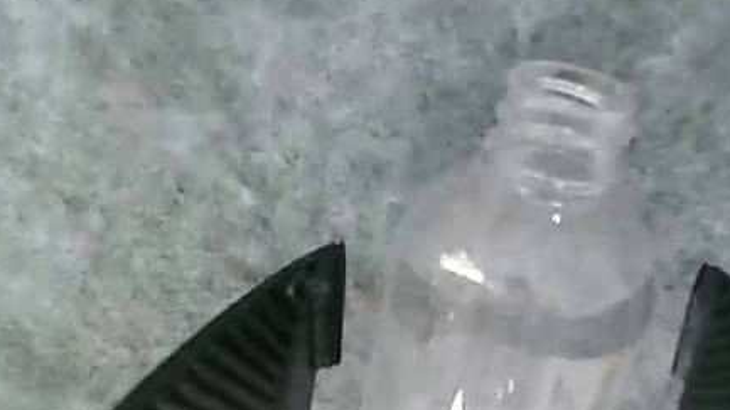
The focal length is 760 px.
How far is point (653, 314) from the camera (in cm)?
14.7
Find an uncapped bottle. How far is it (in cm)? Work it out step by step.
Pixel: (523, 250)
Edge pixels: (384, 295), (636, 342)
Span in pixels = sqrt((636 - 384)^2 + (342 - 295)^2) = 256 px
Real span ≈ 5.0 cm
Depth = focal length * real span / span in pixels = 760 * 5.0 / 256 = 14.8 cm
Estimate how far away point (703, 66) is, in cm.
12.5
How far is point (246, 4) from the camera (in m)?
0.12
